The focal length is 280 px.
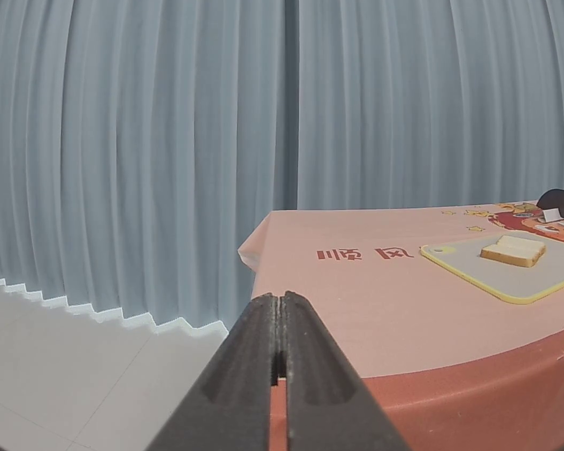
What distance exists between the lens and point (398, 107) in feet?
3.63

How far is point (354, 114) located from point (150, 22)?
1051 mm

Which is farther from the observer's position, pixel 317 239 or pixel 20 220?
pixel 20 220

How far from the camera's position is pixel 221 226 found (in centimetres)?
123.4

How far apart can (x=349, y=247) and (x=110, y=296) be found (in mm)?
1400

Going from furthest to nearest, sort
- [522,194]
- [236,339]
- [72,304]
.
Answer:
[72,304] → [522,194] → [236,339]

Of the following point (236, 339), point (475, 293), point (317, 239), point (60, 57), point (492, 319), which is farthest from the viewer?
point (60, 57)

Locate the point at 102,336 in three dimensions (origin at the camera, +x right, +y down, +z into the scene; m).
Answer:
(-0.854, 0.588, 1.215)

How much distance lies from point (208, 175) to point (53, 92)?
96.6cm

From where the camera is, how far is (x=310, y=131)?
110.6 centimetres

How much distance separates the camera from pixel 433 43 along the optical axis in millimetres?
1014

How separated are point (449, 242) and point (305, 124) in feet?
2.65

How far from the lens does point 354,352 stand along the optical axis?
0.700 feet

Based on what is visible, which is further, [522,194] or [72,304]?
[72,304]

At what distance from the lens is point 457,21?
3.179 ft

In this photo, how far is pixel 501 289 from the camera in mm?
272

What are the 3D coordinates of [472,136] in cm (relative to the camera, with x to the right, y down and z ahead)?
(92.3, -37.9, 113.7)

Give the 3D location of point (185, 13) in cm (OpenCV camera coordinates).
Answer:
(-44.3, -94.4, 97.8)

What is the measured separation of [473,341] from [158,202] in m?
1.26

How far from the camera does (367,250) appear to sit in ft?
1.43

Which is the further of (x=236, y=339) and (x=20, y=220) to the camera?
(x=20, y=220)

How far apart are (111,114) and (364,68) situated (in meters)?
1.20

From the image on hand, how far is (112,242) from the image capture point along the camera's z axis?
1273 millimetres
